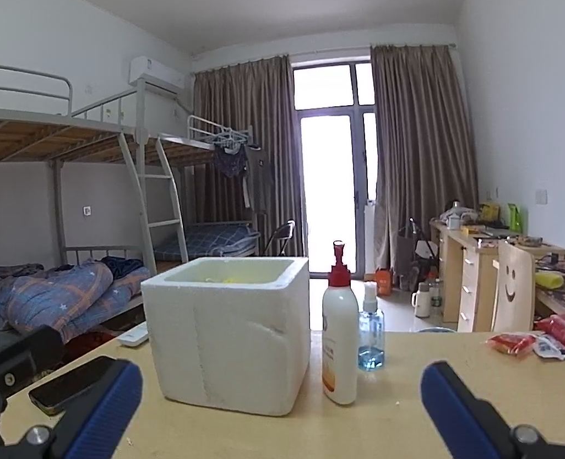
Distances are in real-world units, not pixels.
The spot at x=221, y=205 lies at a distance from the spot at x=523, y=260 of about 369 cm.
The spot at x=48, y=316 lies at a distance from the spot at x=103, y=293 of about 42 cm.
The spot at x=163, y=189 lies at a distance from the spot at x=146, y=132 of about 183 cm.
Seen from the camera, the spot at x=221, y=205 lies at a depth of 417 cm.
